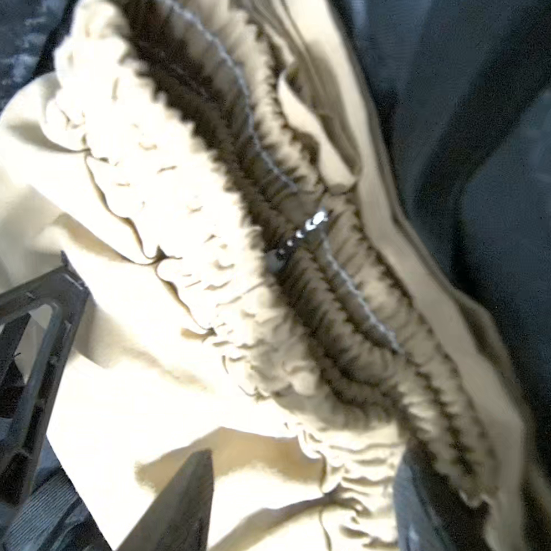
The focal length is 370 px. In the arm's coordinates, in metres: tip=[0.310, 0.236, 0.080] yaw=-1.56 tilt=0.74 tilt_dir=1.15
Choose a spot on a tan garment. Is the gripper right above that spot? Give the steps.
Tan garment: pixel (145, 167)
Going straight down, the gripper lands at: (323, 452)
Gap right in the image: about -0.043 m
Gap up in the image: about 0.071 m
Image right, in the arm's axes = (cos(yaw), sin(yaw)) = (cos(-1.56), sin(-1.56)) = (0.011, -1.000)
Image up, in the arm's axes = (-sin(yaw), cos(yaw)) = (1.000, 0.011)
Move = gap right * image right + gap up * image up = -0.043 * (0.011, -1.000) + 0.071 * (1.000, 0.011) = (0.071, 0.044) m
New position = tip + move = (0.310, 0.236) + (0.071, 0.044) = (0.381, 0.280) m
Length of the move = sqrt(0.071^2 + 0.044^2) = 0.084 m
Lined up (within 0.02 m)? 0.084 >= 0.02, so no
